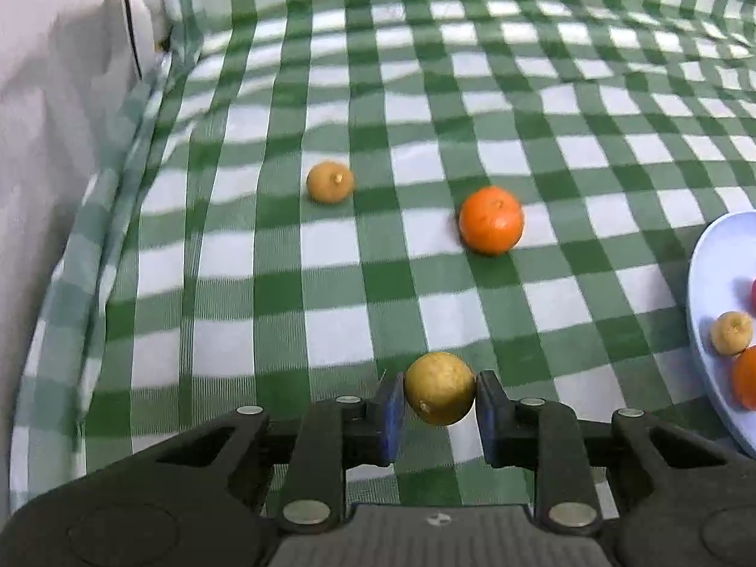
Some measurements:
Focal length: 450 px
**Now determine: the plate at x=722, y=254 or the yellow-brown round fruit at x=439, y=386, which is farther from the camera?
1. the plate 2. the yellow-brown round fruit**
1. the plate

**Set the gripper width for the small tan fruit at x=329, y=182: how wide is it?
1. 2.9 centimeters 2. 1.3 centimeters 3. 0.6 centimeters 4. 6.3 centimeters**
1. 2.9 centimeters

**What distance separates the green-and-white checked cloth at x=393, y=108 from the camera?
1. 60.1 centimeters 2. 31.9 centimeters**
2. 31.9 centimeters

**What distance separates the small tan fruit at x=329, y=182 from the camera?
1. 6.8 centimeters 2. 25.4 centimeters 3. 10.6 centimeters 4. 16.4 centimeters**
2. 25.4 centimeters

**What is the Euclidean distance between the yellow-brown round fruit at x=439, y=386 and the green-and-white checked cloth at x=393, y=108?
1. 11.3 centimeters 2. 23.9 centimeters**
2. 23.9 centimeters

